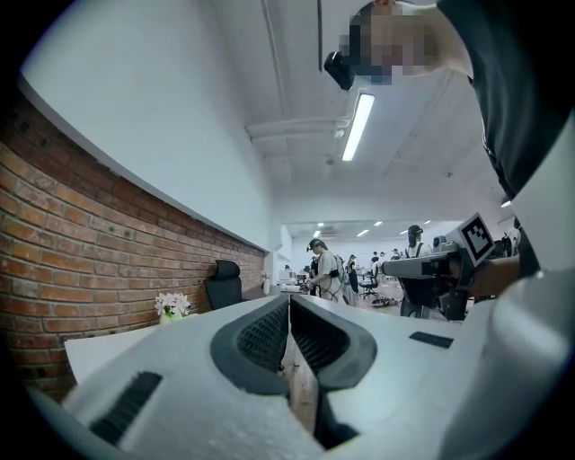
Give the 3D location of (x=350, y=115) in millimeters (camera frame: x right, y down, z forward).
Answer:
(823, -1466, 1331)

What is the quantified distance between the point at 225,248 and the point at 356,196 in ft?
9.951

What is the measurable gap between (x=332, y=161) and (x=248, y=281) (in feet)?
8.382

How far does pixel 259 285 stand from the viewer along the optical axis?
2372 millimetres

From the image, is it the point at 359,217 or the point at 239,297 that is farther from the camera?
the point at 359,217

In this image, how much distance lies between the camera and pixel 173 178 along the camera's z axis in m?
0.588

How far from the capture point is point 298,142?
2.128 m

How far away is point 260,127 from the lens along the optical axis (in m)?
1.522

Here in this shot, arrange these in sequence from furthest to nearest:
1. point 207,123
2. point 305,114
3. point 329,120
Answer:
point 305,114
point 329,120
point 207,123

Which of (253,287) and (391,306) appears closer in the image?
(253,287)

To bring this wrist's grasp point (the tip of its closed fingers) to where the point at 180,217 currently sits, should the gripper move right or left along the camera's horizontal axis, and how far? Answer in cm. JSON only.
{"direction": "left", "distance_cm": 74.0}

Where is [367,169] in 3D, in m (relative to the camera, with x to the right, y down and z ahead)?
(1.956, -1.467, 2.852)

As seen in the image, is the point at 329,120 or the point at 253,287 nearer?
the point at 329,120

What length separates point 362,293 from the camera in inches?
148.68

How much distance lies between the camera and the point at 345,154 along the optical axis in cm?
204.3

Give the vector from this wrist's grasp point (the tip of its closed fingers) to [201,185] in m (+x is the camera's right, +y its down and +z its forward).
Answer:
(-0.601, -0.361, 0.722)

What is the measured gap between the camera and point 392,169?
9.951ft

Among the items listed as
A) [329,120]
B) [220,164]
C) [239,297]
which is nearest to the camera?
[220,164]

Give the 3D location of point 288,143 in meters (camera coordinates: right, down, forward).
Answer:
(0.040, -1.521, 2.147)

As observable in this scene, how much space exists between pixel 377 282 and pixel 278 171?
4.471 meters

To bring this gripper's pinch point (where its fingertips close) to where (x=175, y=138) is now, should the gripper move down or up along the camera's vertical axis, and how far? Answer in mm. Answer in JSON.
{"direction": "up", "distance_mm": 569}

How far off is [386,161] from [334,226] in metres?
2.655

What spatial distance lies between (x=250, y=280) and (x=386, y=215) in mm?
3323

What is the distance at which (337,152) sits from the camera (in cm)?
222.9

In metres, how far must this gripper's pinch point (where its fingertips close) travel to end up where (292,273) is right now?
3.723

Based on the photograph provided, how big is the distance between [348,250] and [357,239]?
544 mm

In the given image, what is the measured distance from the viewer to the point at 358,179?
311.4cm
